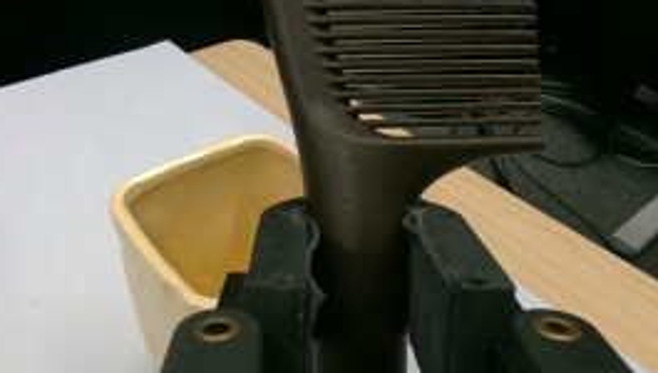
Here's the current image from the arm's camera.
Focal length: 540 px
In this image, is the cup seen at column 197, row 215 over 8 inches away from the camera? Answer: yes
The spot at pixel column 28, row 125 and the spot at pixel column 557, row 307: which is further from the camera? Answer: the spot at pixel column 28, row 125
How far is the comb seen at column 396, row 43 from where the picture was taken? Answer: 3.9 inches
Next: the spot at pixel column 609, row 205 or the spot at pixel column 254, row 162, which is closer to the camera? Answer: the spot at pixel column 254, row 162
Tell me the distance between the camera and the spot at pixel column 621, row 36. Answer: 57.5 inches
camera to the spot at pixel column 232, row 21 distance pls Answer: 55.6 inches
Guess how far the spot at pixel column 132, row 354 is from the lens. Answer: 10.8 inches
